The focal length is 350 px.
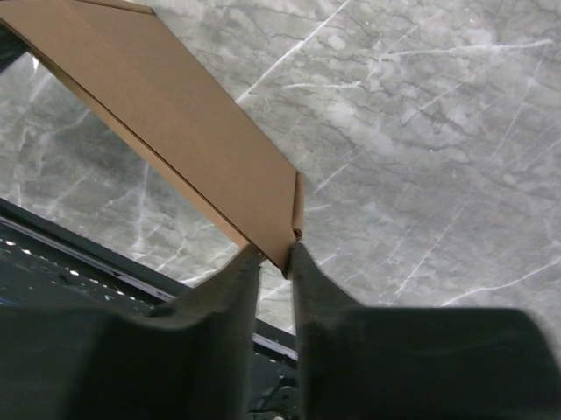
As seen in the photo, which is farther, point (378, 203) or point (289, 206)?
point (378, 203)

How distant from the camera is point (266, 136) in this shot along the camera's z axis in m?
0.220

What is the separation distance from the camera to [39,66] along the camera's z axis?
209mm

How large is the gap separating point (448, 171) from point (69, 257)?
289 millimetres

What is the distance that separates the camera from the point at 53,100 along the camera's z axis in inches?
8.55

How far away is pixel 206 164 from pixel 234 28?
10.2 cm

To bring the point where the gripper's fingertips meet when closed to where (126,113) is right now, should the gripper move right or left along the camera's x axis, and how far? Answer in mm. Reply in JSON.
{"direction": "left", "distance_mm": 51}

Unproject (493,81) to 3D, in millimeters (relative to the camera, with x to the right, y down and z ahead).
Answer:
(121, -74, 200)

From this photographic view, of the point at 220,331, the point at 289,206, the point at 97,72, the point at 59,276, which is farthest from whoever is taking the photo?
the point at 59,276

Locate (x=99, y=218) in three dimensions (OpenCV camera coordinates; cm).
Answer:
(-13.8, 0.8, 25.2)

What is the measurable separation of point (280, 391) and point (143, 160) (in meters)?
0.233

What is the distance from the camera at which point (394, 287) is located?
10.38 inches

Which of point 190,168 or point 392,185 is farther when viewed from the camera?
point 392,185

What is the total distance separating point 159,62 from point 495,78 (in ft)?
0.607

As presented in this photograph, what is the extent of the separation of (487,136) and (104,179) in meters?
0.254

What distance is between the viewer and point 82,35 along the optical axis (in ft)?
0.399

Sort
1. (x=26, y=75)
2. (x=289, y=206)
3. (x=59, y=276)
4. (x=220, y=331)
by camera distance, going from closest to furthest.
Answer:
(x=220, y=331) → (x=289, y=206) → (x=26, y=75) → (x=59, y=276)

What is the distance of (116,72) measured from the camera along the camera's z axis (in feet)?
0.410

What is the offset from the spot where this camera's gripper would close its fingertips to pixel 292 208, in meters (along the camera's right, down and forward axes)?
(0.008, -0.018, 0.028)

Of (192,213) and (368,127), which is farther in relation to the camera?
(192,213)

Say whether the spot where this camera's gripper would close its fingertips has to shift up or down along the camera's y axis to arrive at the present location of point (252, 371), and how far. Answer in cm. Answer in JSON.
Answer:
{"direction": "down", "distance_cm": 12.8}

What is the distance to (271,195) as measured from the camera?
165mm

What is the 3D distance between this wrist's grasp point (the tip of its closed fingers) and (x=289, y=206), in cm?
3.2

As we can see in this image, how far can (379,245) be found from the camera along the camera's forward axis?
9.81 inches

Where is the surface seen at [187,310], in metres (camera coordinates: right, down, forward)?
(-0.022, 0.023, 0.077)

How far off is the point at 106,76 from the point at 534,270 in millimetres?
294

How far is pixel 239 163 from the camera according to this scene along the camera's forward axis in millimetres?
161
